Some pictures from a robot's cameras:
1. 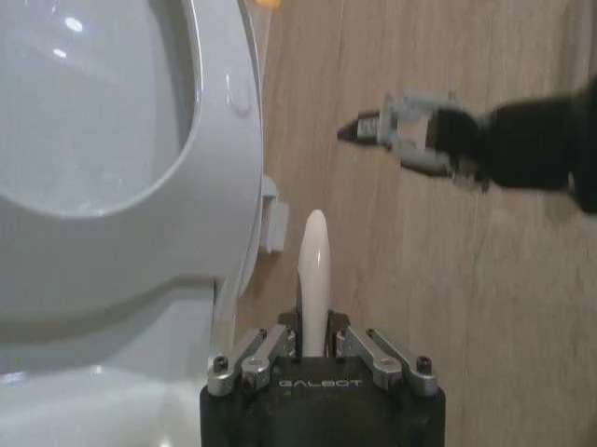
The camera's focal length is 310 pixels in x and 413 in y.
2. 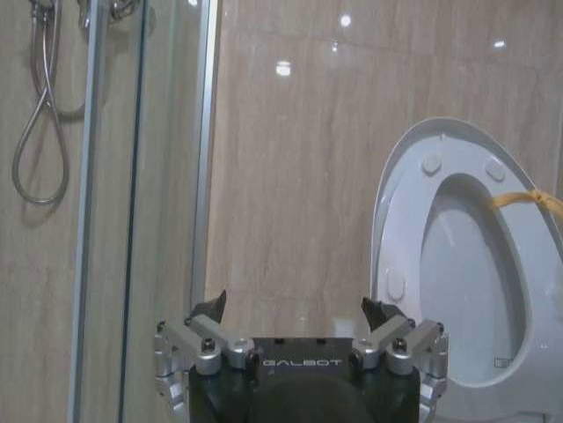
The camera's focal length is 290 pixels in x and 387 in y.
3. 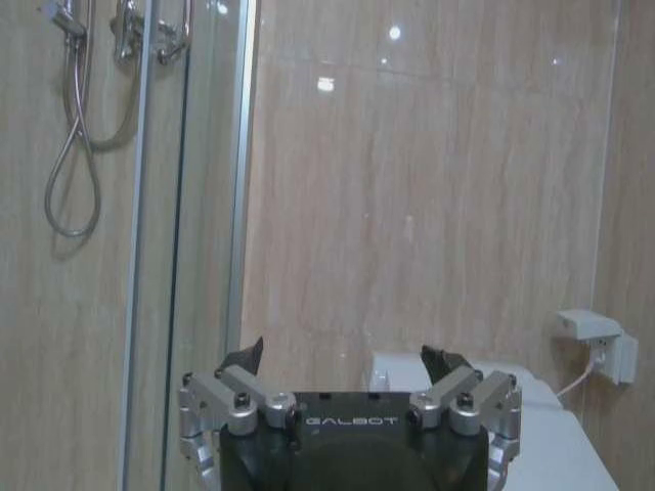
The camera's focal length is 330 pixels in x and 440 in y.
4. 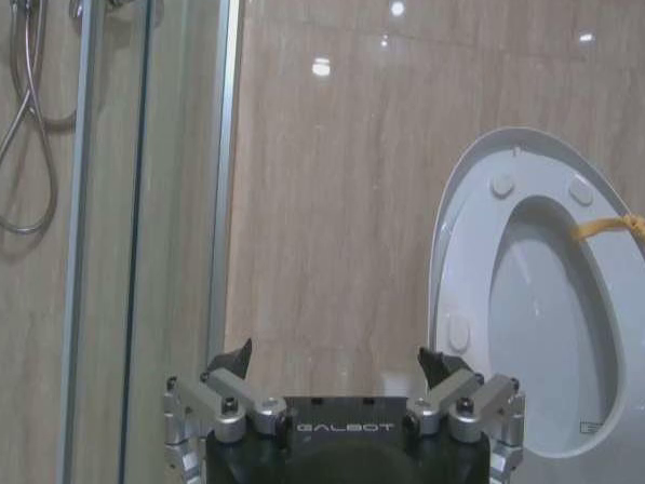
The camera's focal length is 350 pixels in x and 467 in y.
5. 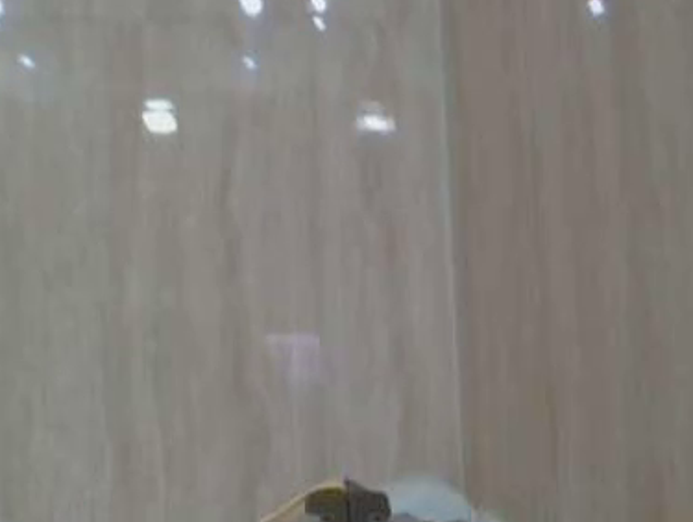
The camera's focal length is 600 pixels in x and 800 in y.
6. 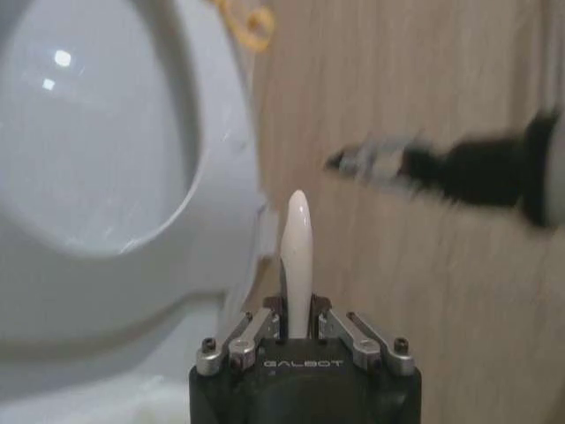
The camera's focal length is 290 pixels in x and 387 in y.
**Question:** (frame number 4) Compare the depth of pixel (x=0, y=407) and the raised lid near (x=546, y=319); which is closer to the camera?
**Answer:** The raised lid near (x=546, y=319).

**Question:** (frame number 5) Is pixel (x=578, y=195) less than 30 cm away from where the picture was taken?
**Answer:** No.

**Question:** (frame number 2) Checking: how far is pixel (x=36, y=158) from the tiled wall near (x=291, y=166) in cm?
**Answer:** 70.4 cm.

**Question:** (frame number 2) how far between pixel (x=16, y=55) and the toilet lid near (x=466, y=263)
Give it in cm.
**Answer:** 119.2 cm.

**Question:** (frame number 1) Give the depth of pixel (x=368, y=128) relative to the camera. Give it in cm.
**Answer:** 27.9 cm.

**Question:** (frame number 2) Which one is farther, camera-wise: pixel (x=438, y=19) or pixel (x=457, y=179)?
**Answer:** Pixel (x=438, y=19).

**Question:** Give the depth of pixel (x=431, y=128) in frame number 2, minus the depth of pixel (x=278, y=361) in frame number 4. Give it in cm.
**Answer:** -19.8 cm.

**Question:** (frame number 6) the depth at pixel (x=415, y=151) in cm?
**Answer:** 27.0 cm.

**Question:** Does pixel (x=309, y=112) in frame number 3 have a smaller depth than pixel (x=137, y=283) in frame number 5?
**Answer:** No.

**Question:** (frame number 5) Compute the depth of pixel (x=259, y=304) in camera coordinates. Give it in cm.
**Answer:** 74.5 cm.

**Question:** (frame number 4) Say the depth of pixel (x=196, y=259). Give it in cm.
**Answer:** 72.3 cm.

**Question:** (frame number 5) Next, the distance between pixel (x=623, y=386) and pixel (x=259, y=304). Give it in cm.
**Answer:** 43.2 cm.

